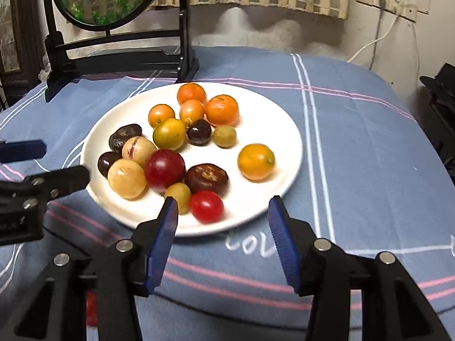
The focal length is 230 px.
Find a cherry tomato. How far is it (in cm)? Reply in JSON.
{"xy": [206, 206], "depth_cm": 18.0}
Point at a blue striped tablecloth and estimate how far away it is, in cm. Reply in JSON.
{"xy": [375, 162], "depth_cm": 24.0}
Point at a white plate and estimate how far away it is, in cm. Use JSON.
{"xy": [287, 124], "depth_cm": 27.2}
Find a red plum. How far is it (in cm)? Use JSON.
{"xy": [164, 169], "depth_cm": 20.3}
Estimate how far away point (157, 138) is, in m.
0.251
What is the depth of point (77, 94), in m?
0.405
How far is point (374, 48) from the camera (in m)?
0.816
